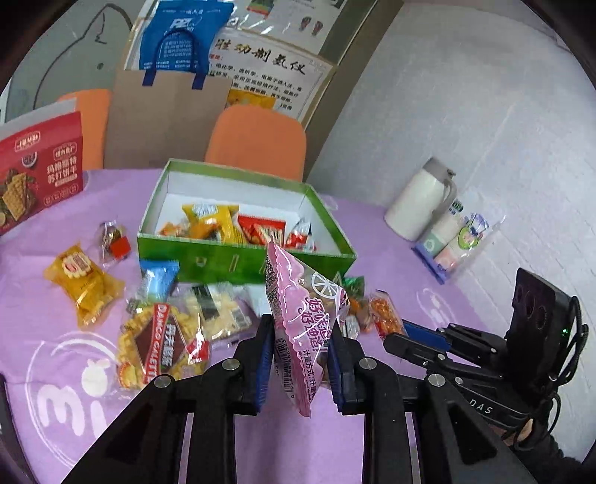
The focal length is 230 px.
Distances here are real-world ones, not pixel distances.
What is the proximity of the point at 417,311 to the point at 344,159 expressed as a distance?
82.7cm

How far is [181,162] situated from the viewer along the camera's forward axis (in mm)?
324

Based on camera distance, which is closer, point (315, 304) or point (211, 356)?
point (315, 304)

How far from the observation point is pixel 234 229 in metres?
0.293

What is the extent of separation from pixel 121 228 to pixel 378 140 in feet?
3.028

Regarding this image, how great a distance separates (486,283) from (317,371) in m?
0.655

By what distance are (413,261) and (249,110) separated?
67.9 cm

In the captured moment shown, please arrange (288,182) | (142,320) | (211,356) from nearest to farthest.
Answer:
(142,320) → (211,356) → (288,182)

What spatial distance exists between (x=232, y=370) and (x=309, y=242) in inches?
12.35

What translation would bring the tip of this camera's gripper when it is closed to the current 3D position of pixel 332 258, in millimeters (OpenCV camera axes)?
(43, -39, 165)

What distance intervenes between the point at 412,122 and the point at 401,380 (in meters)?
0.894

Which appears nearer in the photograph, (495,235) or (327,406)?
(327,406)

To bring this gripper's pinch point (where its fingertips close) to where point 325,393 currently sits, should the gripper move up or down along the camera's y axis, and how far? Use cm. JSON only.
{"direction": "down", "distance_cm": 10.9}

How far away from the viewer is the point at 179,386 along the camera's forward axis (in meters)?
0.066

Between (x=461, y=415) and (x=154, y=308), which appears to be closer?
(x=461, y=415)

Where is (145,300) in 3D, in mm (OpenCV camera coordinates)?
(-152, 39, 189)

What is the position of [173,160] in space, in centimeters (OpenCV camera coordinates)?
(-21.0, -16.9, 31.7)

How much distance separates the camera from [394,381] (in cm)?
6.7

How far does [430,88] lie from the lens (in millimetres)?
557

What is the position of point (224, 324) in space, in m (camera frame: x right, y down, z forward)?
(-0.077, 0.065, 0.222)

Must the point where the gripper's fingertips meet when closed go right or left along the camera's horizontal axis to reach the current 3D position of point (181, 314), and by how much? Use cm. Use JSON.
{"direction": "left", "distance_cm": 10.9}

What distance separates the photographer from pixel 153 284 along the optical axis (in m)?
0.198

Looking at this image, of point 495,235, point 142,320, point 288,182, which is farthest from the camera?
point 495,235

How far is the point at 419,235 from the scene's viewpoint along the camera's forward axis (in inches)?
24.87

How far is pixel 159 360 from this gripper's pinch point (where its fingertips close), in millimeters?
124

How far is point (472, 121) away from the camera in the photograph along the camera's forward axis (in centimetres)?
46.0

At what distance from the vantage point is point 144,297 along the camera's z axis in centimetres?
19.4
